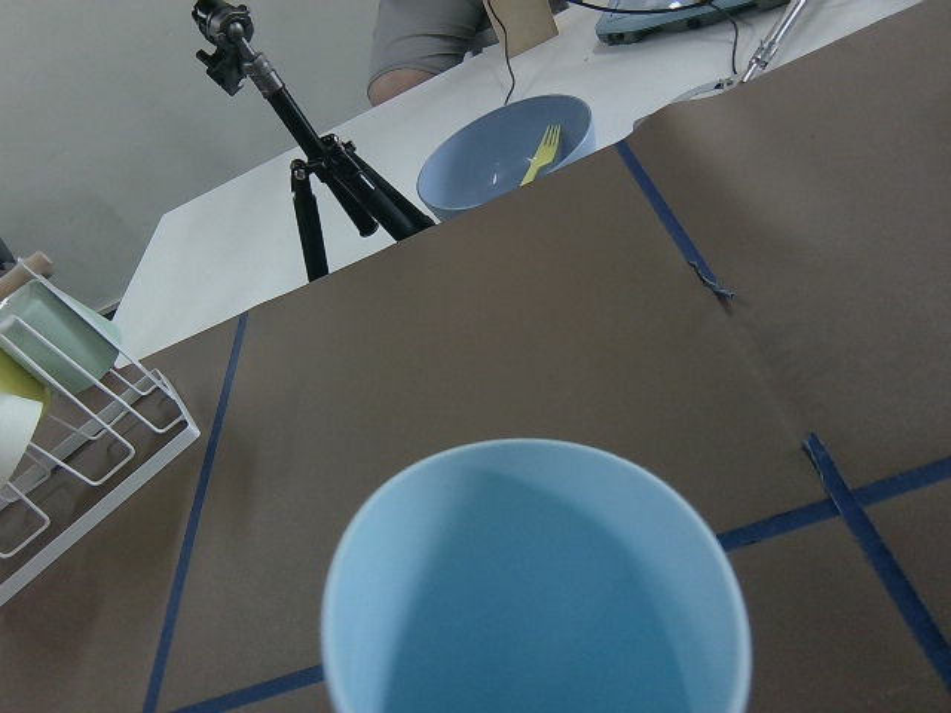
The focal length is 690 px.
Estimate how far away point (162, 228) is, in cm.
126.6
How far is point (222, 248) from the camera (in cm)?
109.0
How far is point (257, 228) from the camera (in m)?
1.086
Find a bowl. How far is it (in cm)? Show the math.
Pixel: (480, 164)
Edge pixels: (418, 190), (589, 110)
Span in the image = √((589 − 418)² + (190 − 110)²) = 189 px
True span ≈ 19.3 cm
Depth = focal length × true span / span in the image = 690 × 19.3 / 189 = 70.5 cm
